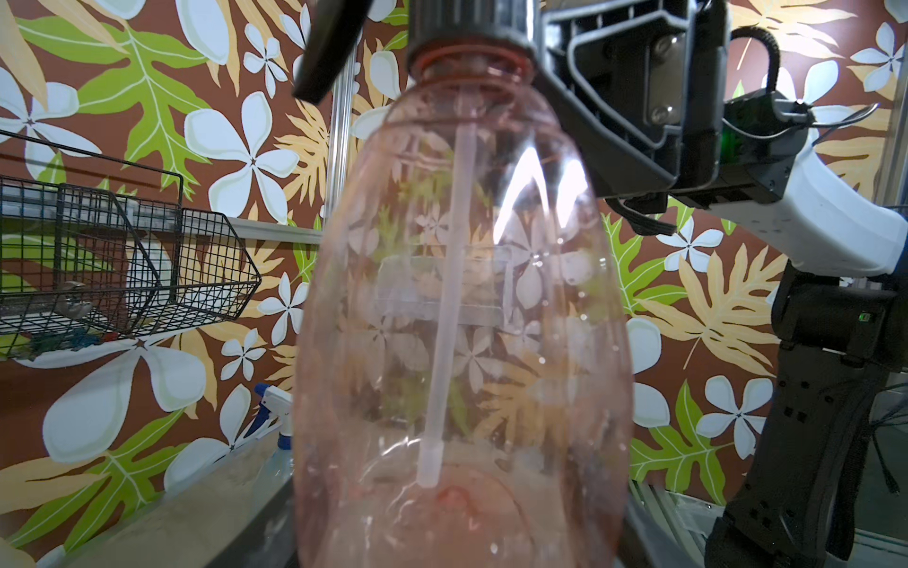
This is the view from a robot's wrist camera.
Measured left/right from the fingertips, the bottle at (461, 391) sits 0.002 m right.
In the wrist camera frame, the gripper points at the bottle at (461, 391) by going up.
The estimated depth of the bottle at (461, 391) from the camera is 0.067 m.
